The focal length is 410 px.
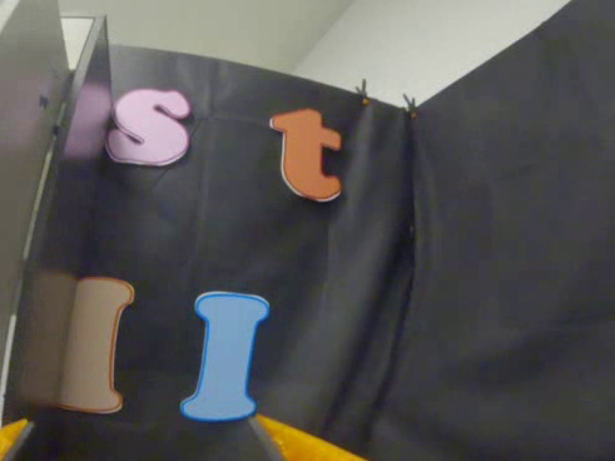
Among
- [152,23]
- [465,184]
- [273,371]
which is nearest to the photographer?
[273,371]

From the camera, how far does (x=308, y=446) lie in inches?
4.88

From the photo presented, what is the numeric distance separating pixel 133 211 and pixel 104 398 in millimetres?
450

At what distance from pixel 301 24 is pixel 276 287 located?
1730 mm

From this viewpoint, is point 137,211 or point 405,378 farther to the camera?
point 405,378

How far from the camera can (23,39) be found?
270mm

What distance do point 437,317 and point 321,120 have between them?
0.619 m

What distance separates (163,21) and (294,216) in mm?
1620

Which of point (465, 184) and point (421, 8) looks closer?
point (465, 184)

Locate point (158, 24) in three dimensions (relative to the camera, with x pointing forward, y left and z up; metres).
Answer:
(1.794, 0.663, 1.269)

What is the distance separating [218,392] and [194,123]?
0.694 metres

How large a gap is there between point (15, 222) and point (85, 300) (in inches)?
15.90

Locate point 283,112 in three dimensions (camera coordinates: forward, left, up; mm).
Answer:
(1015, 43, 345)

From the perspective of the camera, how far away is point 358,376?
88.9cm

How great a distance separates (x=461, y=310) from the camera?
844mm

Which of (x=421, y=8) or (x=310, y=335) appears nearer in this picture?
(x=310, y=335)

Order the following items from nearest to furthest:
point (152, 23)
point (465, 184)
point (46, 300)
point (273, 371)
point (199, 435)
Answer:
point (46, 300) → point (199, 435) → point (273, 371) → point (465, 184) → point (152, 23)

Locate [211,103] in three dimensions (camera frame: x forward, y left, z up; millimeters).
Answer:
(943, 218, 362)

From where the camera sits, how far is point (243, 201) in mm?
887

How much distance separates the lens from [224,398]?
762 millimetres

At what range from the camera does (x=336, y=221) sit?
0.974 m

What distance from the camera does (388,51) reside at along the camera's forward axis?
1438 mm

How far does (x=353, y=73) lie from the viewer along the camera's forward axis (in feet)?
5.378
